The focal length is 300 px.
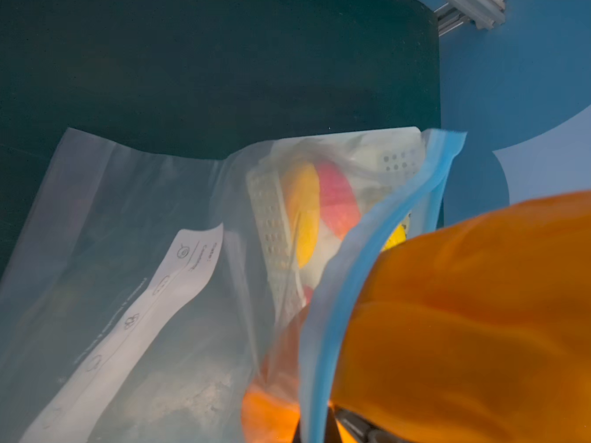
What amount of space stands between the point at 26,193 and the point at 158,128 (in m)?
0.11

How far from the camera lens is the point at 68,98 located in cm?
26.5

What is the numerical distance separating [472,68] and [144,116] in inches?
21.50

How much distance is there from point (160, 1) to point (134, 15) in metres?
0.03

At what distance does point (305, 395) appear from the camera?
0.08m

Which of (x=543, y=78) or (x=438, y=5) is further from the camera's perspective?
(x=438, y=5)

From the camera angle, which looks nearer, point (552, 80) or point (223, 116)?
point (223, 116)

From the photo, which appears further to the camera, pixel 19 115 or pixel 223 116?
pixel 223 116

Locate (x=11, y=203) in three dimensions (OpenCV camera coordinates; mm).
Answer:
(-217, -12, 244)

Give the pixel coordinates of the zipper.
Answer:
(359, 253)

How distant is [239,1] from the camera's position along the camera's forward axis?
0.35 metres

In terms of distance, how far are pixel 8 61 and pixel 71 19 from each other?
57mm

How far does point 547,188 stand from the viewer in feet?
1.52

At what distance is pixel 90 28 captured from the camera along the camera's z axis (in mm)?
274

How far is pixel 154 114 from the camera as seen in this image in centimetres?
29.9

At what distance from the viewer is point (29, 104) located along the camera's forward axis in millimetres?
252

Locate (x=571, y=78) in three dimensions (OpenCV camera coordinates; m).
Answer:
(0.413, -0.199, 0.432)

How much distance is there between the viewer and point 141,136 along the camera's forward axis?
292mm
